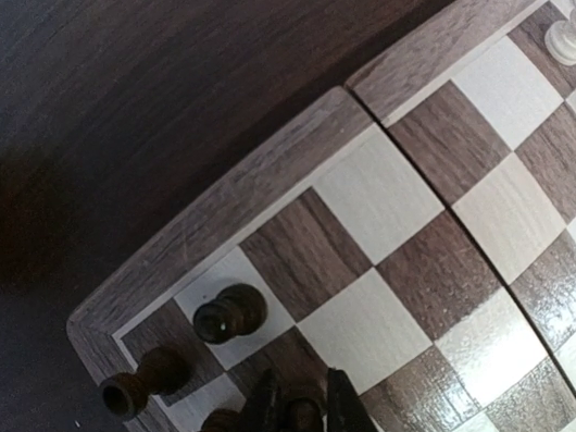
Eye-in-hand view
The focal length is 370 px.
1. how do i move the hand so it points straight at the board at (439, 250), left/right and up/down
Right by 0.040m; up by 0.030m.
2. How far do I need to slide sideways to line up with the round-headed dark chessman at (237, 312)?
Left by 0.018m.
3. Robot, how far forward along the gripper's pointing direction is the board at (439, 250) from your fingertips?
~0.024m.
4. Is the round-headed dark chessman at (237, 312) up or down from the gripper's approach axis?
Up.
